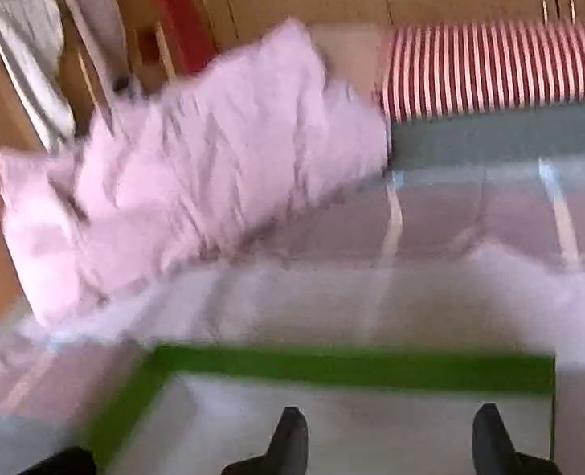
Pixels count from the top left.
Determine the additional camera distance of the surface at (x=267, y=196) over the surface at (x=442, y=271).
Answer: 16.9 centimetres
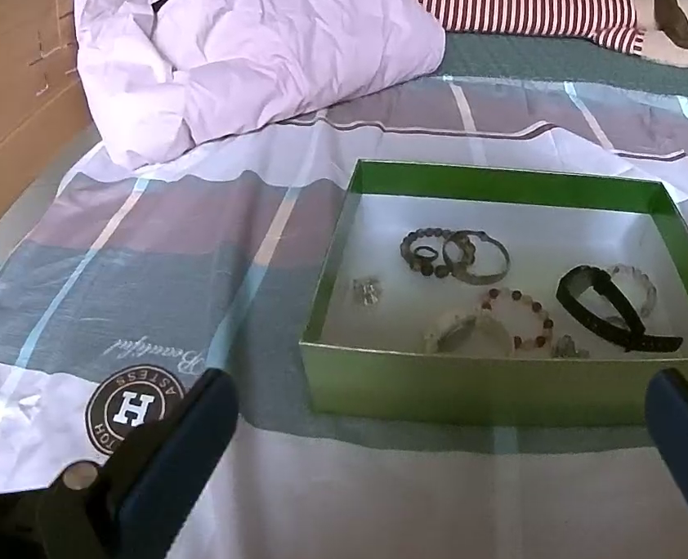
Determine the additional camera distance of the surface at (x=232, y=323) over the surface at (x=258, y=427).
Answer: 5.1 centimetres
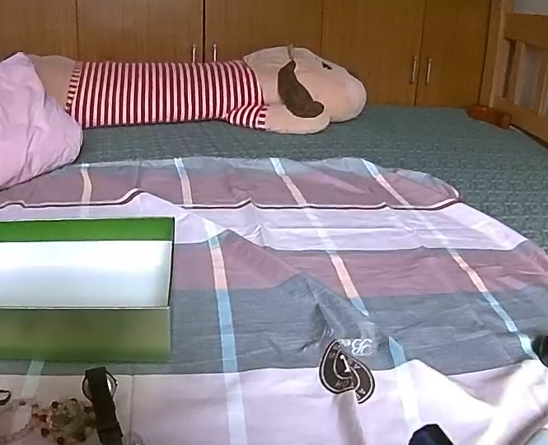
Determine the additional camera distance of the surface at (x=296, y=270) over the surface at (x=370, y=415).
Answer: 19.8 centimetres
